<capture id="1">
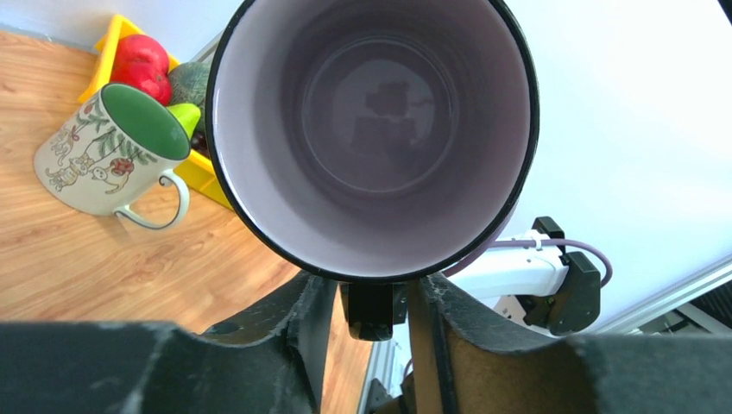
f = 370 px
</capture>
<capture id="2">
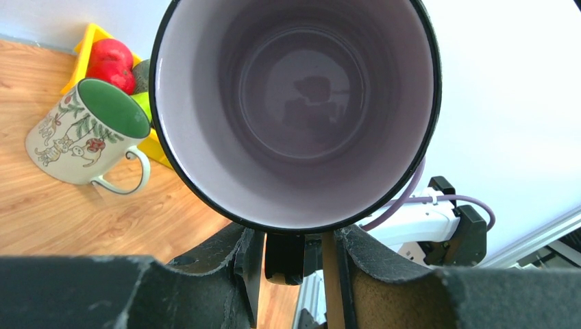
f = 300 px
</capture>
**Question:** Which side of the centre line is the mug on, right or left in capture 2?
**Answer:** left

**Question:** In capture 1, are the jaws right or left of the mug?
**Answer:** right

